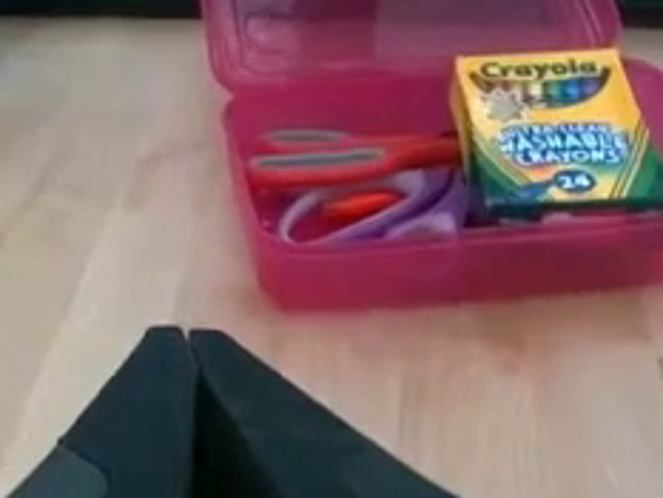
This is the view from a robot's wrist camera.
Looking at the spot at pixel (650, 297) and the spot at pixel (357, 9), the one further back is the spot at pixel (357, 9).
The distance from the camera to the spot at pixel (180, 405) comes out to 8.3 centimeters.
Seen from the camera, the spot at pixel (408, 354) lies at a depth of 38.2 centimeters.
